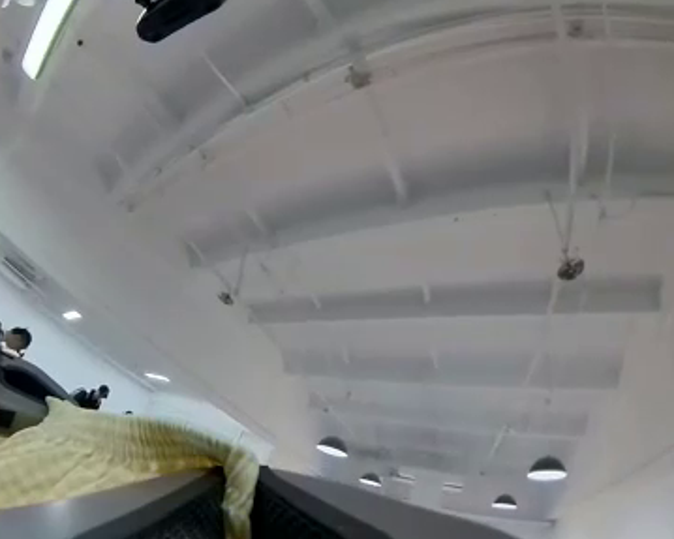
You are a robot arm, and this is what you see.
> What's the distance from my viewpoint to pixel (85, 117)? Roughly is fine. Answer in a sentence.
Its depth is about 2.2 m.
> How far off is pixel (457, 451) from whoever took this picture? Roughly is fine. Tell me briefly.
5.4 m, roughly.
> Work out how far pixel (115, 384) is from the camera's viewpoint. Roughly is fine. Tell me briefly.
Maybe 5.6 m.
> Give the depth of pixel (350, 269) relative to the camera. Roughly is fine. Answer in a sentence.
It's about 3.5 m away.
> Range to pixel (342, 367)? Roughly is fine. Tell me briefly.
5.0 m, roughly.
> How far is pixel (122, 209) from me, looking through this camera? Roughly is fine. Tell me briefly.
Around 2.9 m.
